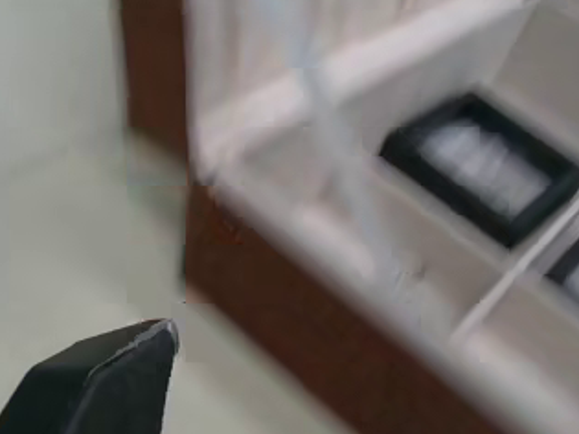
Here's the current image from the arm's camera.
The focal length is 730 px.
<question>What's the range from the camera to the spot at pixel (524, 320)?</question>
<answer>Around 249 mm.</answer>
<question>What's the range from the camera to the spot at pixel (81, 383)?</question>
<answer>Around 74 mm.</answer>
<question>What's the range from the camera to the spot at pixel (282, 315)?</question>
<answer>Around 222 mm.</answer>
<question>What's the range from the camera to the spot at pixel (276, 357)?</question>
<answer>Around 234 mm.</answer>
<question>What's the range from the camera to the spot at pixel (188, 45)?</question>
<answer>Around 201 mm.</answer>
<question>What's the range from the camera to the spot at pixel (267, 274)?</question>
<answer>Around 218 mm.</answer>
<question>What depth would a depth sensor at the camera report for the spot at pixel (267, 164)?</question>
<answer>Looks like 241 mm.</answer>
